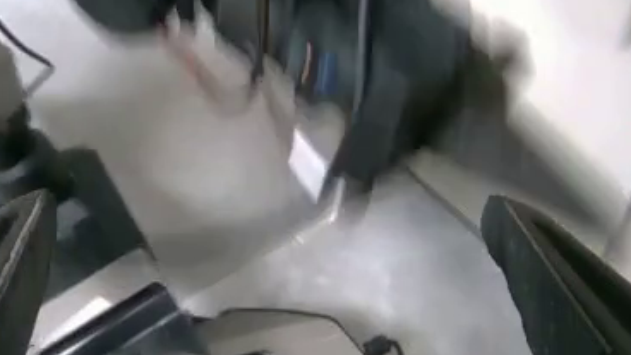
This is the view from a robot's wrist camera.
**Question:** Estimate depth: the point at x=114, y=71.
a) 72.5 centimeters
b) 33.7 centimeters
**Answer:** a

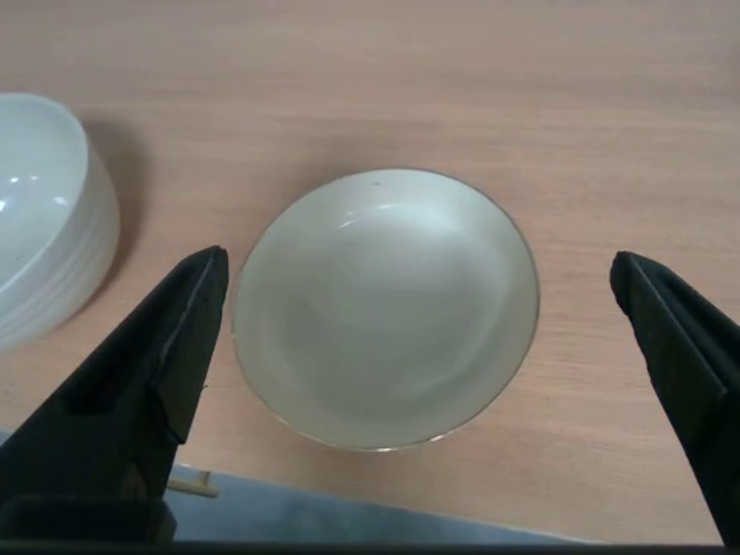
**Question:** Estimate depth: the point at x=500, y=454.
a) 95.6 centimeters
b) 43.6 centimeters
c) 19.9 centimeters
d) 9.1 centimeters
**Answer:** c

